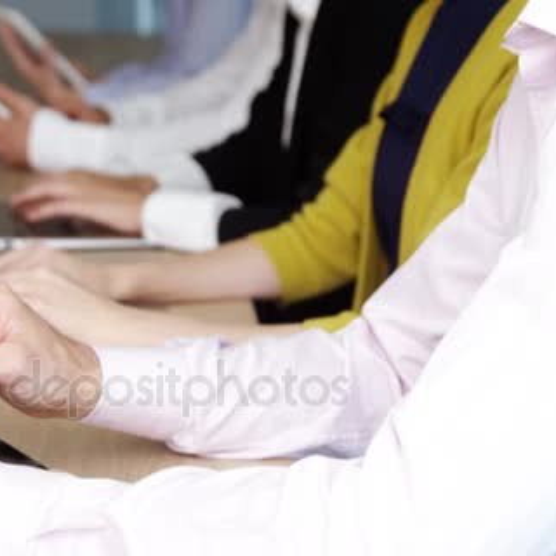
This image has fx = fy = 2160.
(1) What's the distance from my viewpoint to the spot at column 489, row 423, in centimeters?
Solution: 123.1 centimeters.
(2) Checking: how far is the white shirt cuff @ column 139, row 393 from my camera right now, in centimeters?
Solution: 151.5 centimeters.
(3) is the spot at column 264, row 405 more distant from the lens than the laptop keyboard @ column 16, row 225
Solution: No.
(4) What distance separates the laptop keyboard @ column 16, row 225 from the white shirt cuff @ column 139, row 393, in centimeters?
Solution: 62.3 centimeters.
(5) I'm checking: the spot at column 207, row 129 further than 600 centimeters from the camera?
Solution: No.
